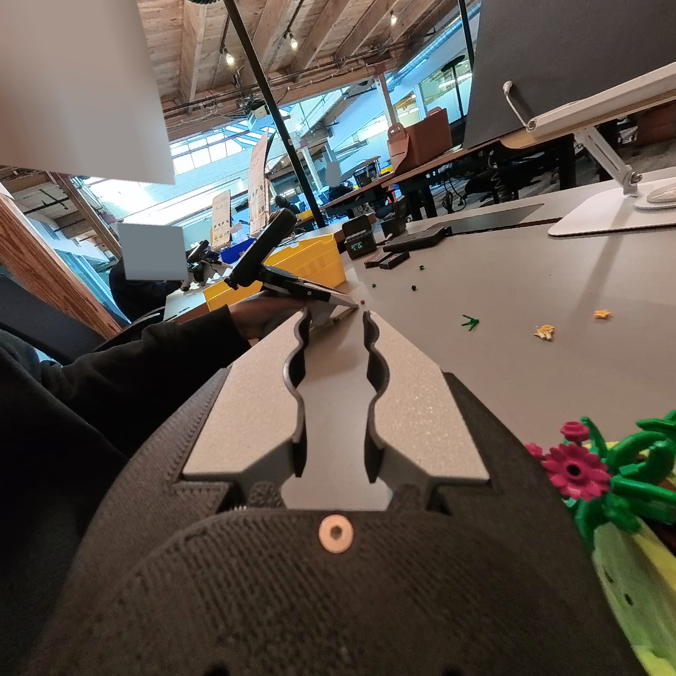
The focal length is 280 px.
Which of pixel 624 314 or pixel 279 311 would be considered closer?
pixel 624 314

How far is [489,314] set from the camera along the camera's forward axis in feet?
0.976

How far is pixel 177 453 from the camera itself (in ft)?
0.220

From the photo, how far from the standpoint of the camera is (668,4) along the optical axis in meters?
0.241

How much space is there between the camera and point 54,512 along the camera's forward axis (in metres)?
0.216

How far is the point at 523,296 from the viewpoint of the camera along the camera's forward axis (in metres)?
0.300

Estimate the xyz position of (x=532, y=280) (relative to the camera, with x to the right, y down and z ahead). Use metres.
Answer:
(0.219, -0.065, 0.319)

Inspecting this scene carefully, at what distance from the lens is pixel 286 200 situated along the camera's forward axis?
2538 mm

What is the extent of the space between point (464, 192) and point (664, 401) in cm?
414.2

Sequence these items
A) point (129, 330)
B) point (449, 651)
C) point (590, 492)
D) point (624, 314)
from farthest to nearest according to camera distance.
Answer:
point (129, 330) > point (624, 314) > point (590, 492) > point (449, 651)

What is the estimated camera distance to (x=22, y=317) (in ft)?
3.031

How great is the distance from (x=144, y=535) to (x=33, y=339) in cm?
120.0

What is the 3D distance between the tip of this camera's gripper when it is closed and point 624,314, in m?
0.236

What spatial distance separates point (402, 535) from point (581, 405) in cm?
18.7

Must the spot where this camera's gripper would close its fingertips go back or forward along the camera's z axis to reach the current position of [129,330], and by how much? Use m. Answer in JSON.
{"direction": "forward", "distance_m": 0.756}

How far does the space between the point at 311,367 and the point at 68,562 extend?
253mm

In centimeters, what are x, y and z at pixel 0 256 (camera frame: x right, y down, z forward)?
(-161.5, -39.1, 135.5)

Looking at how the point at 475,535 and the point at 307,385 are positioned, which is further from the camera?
the point at 307,385

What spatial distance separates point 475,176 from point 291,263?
2.030 meters

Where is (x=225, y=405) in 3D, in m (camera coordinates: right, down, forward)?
(-0.032, 0.019, 0.080)

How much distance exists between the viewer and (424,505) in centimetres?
6.3

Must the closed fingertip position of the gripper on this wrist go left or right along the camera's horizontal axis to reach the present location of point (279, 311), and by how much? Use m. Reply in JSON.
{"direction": "left", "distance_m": 0.084}

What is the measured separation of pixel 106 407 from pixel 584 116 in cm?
62.1

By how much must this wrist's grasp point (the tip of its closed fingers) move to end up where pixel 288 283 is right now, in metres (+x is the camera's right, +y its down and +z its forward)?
(-0.067, -0.059, 0.232)

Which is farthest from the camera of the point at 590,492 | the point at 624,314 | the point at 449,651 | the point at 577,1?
the point at 577,1

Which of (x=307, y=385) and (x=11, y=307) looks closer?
(x=307, y=385)

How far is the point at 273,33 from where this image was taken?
4.250 meters
